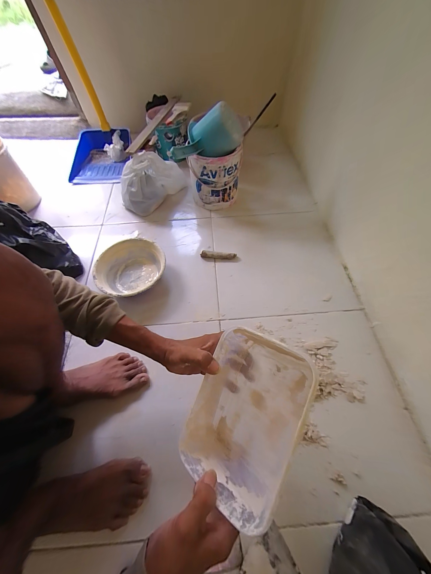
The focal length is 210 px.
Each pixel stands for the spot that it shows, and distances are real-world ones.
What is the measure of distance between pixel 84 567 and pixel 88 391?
27.2cm

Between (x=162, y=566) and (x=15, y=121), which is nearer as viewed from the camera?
(x=162, y=566)

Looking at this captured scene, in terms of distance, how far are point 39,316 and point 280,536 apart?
1.737 ft

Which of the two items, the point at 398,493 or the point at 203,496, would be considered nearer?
the point at 203,496

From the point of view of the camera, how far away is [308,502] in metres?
0.388

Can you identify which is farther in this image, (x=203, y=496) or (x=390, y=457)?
(x=390, y=457)

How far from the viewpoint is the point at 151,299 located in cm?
60.4

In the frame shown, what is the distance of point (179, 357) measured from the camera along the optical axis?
30.3 centimetres

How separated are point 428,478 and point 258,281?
0.535 meters

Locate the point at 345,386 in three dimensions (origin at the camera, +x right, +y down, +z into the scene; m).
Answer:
(0.303, 0.233, 0.482)

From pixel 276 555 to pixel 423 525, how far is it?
0.894 ft

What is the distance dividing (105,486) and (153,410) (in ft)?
0.456

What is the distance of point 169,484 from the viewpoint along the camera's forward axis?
404 mm

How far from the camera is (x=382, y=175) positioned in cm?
72.0

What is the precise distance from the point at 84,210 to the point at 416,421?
1675 mm

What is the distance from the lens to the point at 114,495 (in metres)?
0.378

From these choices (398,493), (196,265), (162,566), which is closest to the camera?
(162,566)

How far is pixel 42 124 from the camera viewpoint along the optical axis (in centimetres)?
108.0

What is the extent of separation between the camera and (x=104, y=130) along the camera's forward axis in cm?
96.4

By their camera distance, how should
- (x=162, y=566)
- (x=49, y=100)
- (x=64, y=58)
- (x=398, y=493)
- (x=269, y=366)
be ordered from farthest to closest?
1. (x=49, y=100)
2. (x=64, y=58)
3. (x=398, y=493)
4. (x=269, y=366)
5. (x=162, y=566)

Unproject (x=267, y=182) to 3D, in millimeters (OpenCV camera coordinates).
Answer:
(220, -439, 871)

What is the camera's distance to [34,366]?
0.845 feet

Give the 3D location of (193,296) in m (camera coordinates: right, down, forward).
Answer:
(-0.065, 0.028, 0.606)
